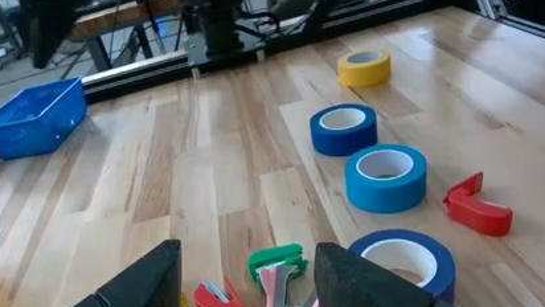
Q: Quick check: fingertips to the blue tape roll located at (401,249), along the approach axis, how far?
A) 143 mm
B) 66 mm
C) 309 mm
A: A) 143 mm
Q: Is the blue tape roll located at (401,249) left or right of the gripper, and by how much?
A) 108 mm to the right
B) 108 mm to the left
A: A) 108 mm to the right
